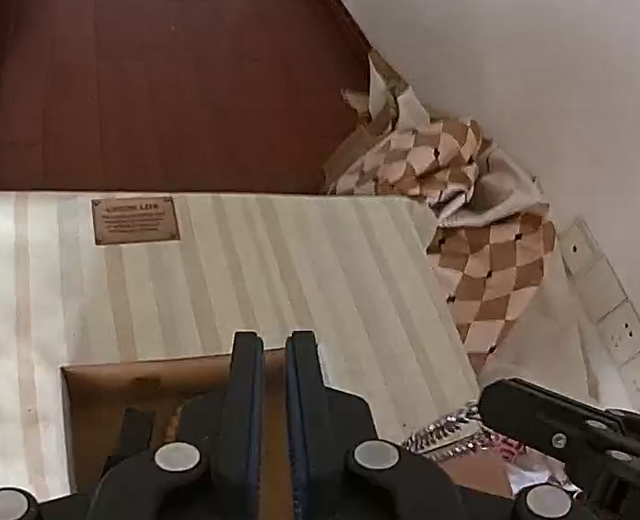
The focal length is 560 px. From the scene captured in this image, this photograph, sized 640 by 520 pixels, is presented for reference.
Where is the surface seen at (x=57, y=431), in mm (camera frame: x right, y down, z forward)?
(-182, 126, 350)

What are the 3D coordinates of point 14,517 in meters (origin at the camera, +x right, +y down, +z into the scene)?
(-0.039, 0.036, 0.060)

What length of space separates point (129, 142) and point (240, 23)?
0.605 m

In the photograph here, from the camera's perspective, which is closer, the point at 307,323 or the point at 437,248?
the point at 307,323

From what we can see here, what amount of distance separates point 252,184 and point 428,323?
734 millimetres

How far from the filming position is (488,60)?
41.97 inches

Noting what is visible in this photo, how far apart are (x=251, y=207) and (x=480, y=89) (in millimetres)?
775

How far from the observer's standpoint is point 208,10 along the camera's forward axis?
4.925 ft

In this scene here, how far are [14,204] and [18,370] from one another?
0.522 ft

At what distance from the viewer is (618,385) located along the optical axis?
83.9 centimetres

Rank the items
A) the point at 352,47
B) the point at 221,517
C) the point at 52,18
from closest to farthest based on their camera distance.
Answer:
the point at 221,517 → the point at 52,18 → the point at 352,47

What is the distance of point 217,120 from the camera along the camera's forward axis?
4.066 feet

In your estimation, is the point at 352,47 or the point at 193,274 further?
the point at 352,47

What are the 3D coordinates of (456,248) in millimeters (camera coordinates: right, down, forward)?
(237, -17, 943)

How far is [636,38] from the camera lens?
73.3 cm

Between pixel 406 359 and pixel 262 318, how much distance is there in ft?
0.427

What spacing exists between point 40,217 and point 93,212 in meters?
0.049

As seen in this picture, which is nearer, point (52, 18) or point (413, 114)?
point (413, 114)

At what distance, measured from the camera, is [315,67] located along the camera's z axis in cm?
148.2

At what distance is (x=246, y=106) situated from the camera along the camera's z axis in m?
1.298

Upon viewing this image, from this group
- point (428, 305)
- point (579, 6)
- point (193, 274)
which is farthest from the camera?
point (579, 6)

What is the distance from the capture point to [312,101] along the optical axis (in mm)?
1382

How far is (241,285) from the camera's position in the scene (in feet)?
1.544
